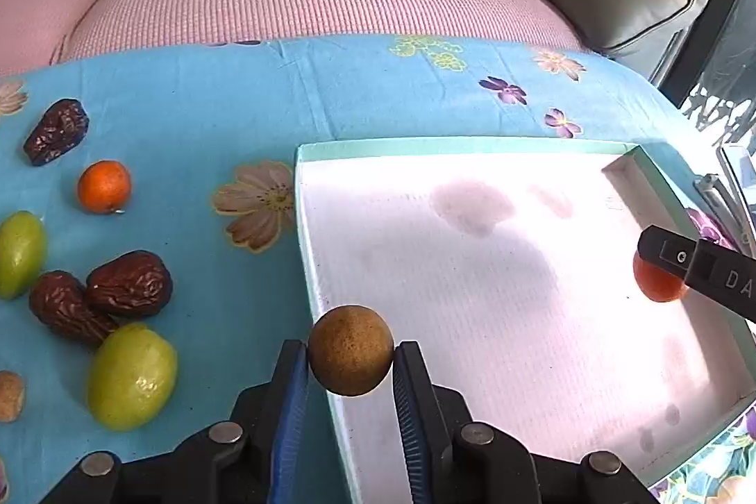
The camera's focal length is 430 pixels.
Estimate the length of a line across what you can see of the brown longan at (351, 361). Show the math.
Actual size ≈ 2.7 cm
Endpoints: (351, 305), (351, 396)
Apparent size = 396 - 305 = 91 px
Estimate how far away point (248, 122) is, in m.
0.299
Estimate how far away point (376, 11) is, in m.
0.452
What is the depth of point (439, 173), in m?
0.280
